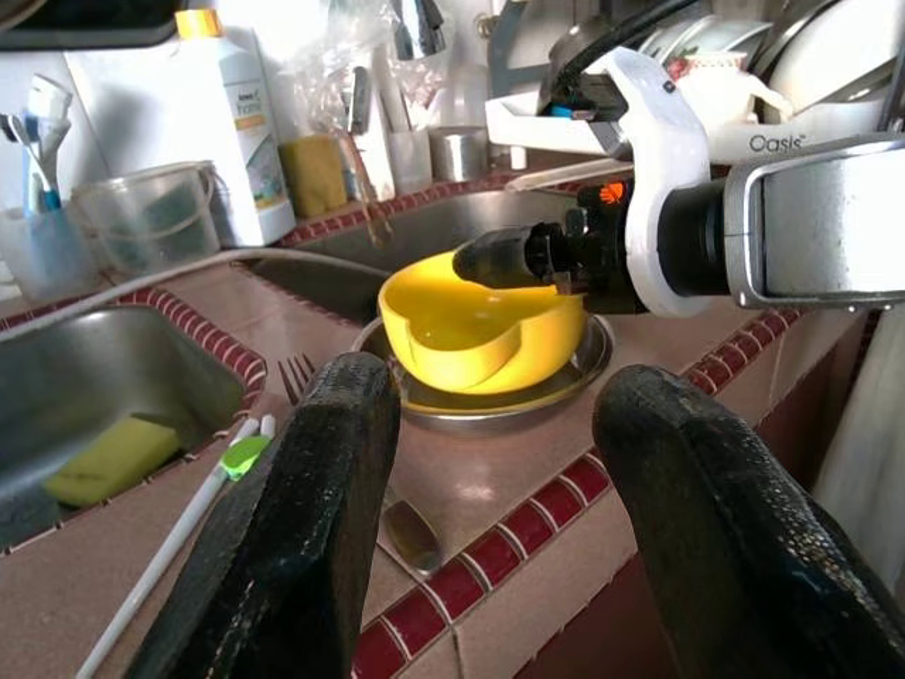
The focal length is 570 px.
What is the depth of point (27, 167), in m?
0.486
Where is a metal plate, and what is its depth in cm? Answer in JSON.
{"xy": [460, 413], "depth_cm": 26.9}
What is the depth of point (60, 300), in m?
0.536
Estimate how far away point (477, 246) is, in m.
0.308
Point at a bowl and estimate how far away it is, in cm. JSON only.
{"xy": [454, 321], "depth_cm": 32.8}
